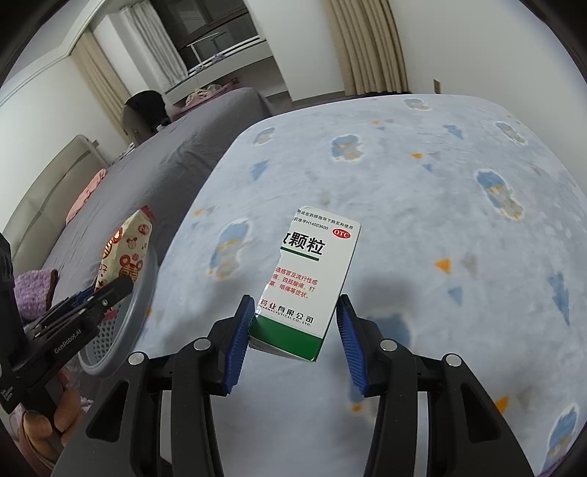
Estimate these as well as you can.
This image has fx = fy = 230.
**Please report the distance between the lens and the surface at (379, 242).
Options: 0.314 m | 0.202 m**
0.202 m

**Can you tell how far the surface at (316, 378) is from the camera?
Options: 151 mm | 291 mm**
151 mm

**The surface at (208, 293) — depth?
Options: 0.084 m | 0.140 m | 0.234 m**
0.234 m

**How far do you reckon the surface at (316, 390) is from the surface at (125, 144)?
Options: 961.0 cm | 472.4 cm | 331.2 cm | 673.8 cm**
331.2 cm

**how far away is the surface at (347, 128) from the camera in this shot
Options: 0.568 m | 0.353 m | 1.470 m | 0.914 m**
0.353 m

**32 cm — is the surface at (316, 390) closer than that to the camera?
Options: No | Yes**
Yes

